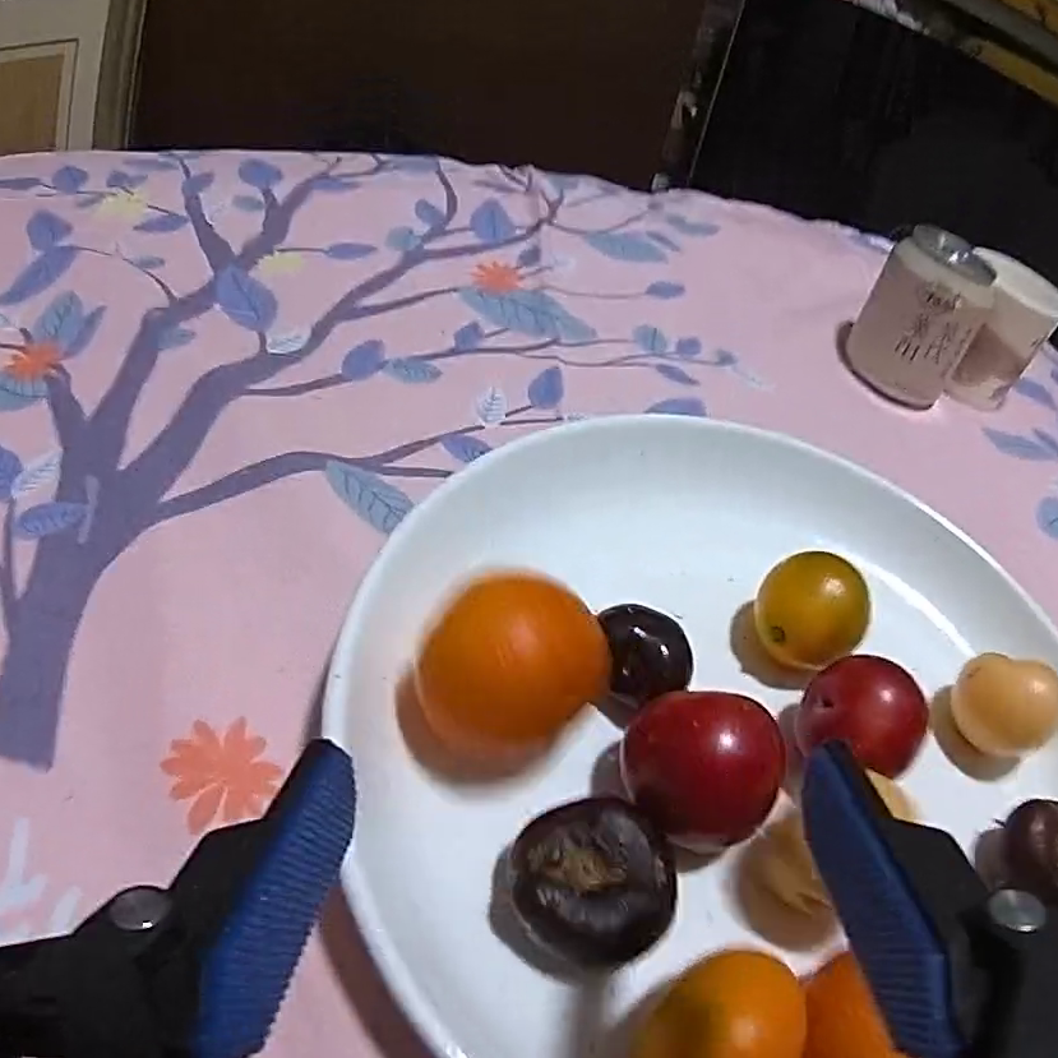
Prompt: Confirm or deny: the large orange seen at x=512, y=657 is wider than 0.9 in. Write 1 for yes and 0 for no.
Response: 1

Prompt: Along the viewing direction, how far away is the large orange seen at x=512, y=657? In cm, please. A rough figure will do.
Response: 18 cm

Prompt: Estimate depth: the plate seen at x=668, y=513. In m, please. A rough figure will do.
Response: 0.27 m

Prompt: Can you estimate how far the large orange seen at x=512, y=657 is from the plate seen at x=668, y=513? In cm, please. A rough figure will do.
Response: 11 cm

